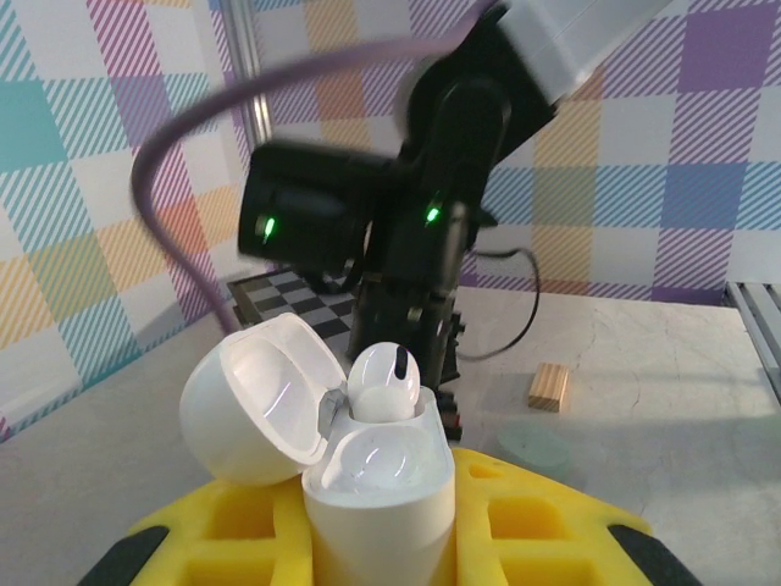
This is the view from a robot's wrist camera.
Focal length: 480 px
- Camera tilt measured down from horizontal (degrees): 24
